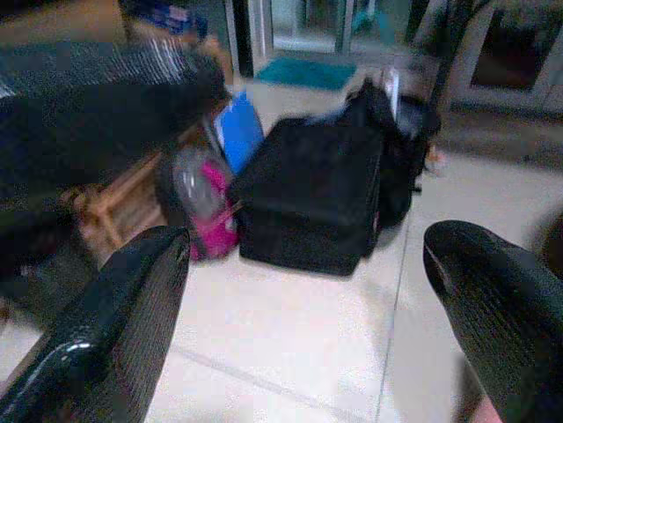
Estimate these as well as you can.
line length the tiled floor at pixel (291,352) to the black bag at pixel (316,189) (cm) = 38.2
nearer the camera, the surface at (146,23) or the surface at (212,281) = surface at (212,281)
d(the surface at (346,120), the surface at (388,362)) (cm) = 67.4
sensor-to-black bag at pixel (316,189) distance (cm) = 88.1
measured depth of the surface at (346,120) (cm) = 107.5
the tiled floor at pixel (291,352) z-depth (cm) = 79.7
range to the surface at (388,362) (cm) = 77.9
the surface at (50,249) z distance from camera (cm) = 87.0
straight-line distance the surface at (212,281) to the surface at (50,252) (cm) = 40.0
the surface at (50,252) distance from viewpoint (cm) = 86.9
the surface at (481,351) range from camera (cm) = 7.8
